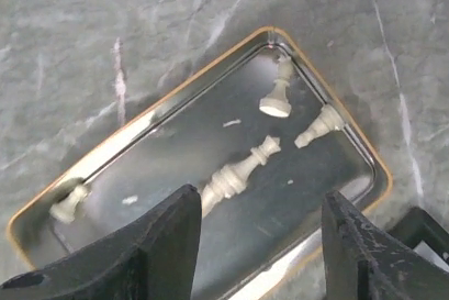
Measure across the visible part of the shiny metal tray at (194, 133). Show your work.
True size: about 13.9 cm
Edge pixels: (134, 119), (267, 290)
Size in the image = sqrt((267 - 134)^2 + (290 - 119)^2) = 217 px
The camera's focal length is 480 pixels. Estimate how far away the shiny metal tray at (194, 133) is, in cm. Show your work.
Depth = focal length * true size / size in the image = 480 * 13.9 / 217 = 30.7 cm
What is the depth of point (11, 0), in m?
0.307
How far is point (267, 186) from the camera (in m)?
0.305
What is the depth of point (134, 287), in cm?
8.4
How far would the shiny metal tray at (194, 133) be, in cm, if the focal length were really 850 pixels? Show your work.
Depth = focal length * true size / size in the image = 850 * 13.9 / 217 = 54.4 cm
